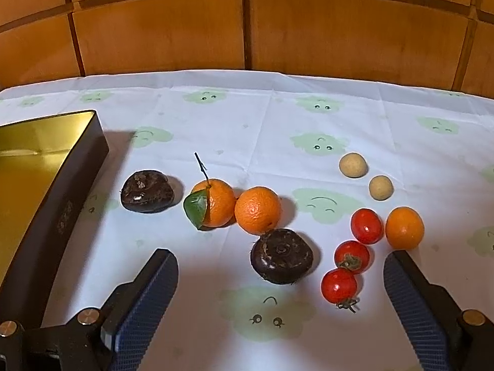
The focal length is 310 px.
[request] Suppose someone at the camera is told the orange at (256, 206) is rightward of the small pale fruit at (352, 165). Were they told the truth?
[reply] No
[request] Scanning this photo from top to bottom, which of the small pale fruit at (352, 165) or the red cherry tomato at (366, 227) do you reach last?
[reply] The red cherry tomato
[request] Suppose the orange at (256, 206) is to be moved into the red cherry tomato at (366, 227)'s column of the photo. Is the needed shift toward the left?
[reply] No
